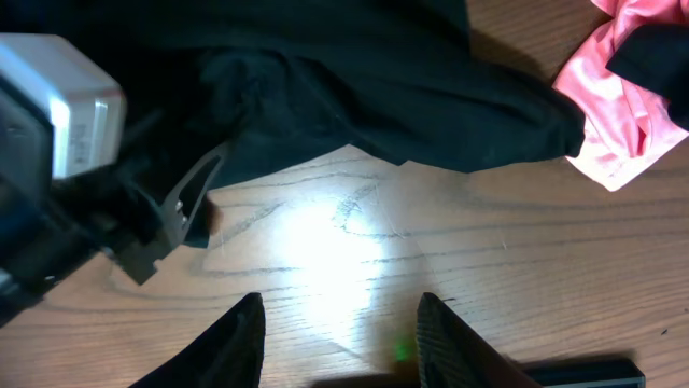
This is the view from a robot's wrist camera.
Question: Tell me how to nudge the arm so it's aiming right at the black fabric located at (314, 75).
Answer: Left 0.7 in; up 1.8 in.

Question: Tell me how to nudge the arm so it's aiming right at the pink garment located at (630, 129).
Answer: Right 7.4 in; up 0.6 in.

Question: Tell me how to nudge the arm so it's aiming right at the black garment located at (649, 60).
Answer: Right 7.1 in; up 2.2 in.

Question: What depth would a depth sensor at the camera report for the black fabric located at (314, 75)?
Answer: Roughly 8.8 in.

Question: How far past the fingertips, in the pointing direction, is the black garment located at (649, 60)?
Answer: Roughly 5.8 in.

